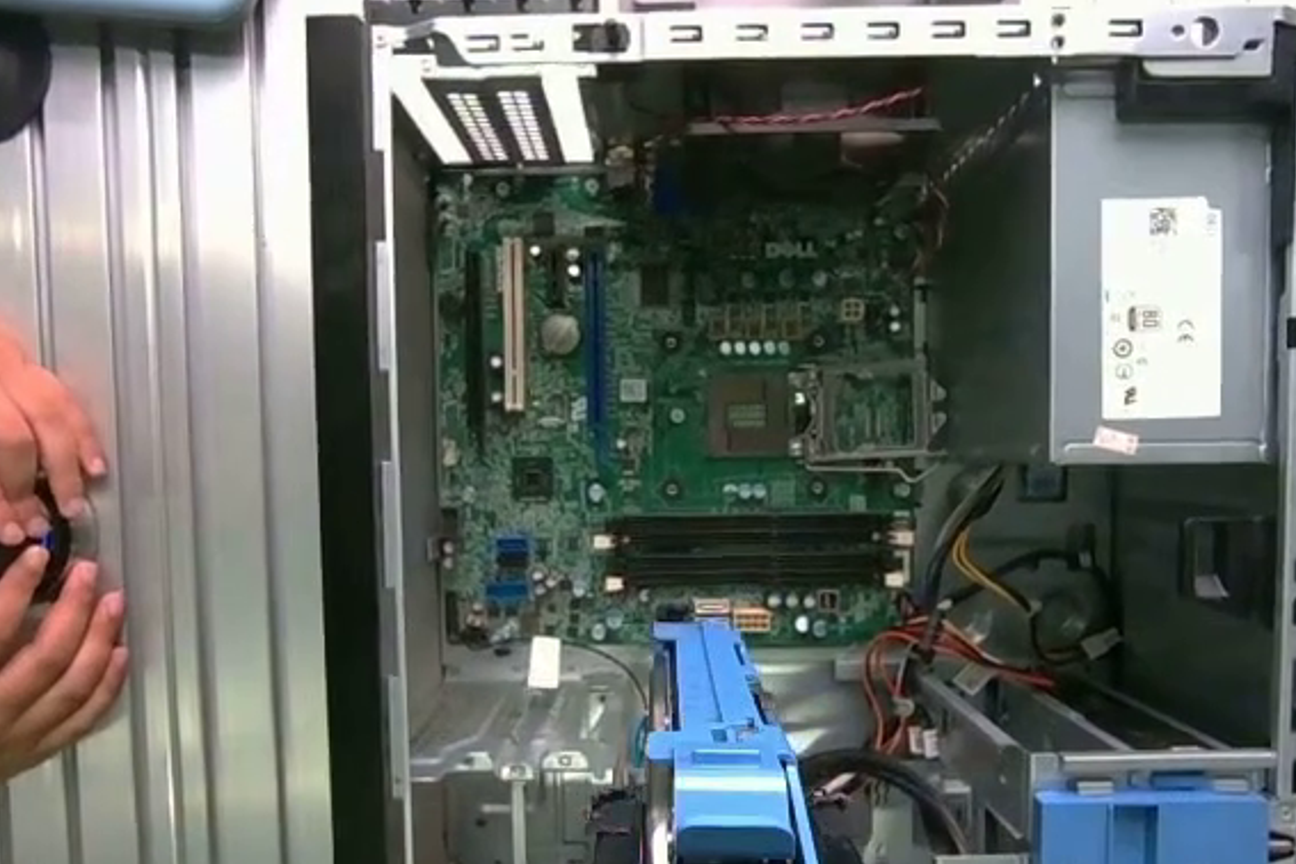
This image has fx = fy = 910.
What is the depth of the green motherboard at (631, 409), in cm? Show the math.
Physical size ≈ 24.5 cm
Endpoints: (440, 409), (929, 409)
Size in the image = 929 − 440 = 489 px
Depth = focal length × physical size ÷ size in the image = 910 × 24.5 ÷ 489 = 45.6 cm
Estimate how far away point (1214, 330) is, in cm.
31.9
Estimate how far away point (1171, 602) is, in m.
0.416
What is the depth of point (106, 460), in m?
0.483
